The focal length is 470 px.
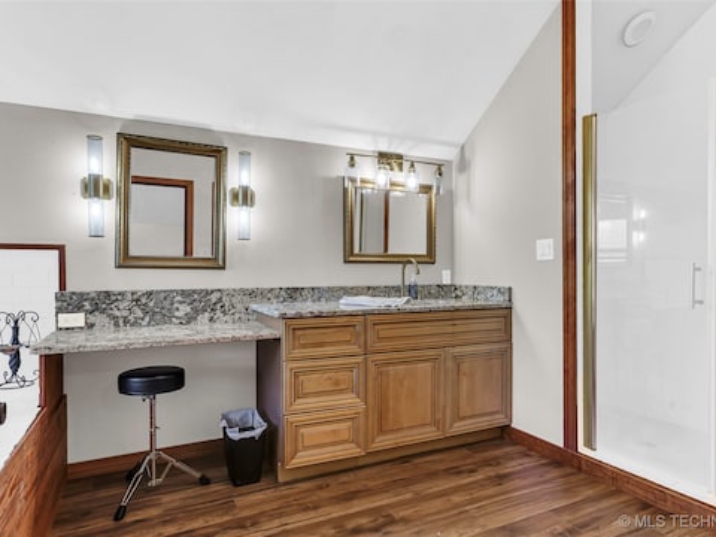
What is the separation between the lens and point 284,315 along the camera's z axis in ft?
8.10

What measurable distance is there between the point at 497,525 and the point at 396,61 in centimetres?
257

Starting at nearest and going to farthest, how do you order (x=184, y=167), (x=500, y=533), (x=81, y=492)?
(x=500, y=533)
(x=81, y=492)
(x=184, y=167)

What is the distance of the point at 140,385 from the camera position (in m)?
2.31

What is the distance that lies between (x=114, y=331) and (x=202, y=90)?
1444mm

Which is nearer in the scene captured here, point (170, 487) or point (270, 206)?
point (170, 487)

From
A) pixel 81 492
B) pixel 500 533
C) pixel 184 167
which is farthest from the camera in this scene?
pixel 184 167

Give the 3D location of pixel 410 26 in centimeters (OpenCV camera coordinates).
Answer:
(31, -140, 271)

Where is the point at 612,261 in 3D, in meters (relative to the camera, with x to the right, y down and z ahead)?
(1.41, -0.04, 2.56)

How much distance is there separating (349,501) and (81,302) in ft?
5.89

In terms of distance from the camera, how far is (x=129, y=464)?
8.94ft

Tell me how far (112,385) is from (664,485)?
293cm

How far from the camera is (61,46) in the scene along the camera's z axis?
7.81ft

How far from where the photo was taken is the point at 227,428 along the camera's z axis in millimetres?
2578

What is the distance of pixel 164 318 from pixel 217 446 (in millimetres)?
866

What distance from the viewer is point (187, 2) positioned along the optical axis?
2.33 meters

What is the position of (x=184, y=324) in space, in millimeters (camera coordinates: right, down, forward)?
(-1041, 336, 2848)

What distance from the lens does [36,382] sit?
7.92 feet

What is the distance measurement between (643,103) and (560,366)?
1520 mm

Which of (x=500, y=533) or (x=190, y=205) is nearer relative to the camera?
(x=500, y=533)

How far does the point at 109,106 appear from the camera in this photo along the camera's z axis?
2.66 metres

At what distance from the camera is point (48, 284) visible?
8.40ft
